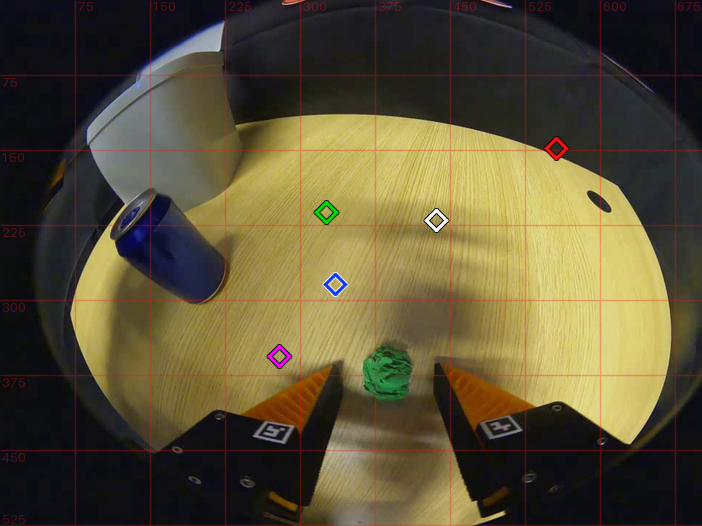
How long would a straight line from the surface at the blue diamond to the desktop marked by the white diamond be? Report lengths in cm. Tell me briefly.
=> About 10.7 cm.
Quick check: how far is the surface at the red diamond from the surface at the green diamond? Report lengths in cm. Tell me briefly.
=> Estimated: 40.8 cm.
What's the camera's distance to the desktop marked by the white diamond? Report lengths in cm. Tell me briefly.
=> The depth is 19.2 cm.
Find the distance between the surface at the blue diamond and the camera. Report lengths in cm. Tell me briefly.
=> Close to 17.2 cm.
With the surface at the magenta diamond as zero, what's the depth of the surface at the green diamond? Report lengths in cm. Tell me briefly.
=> I'd say 6.3 cm.
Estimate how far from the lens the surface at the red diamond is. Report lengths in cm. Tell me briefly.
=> Looks like 23.7 cm.
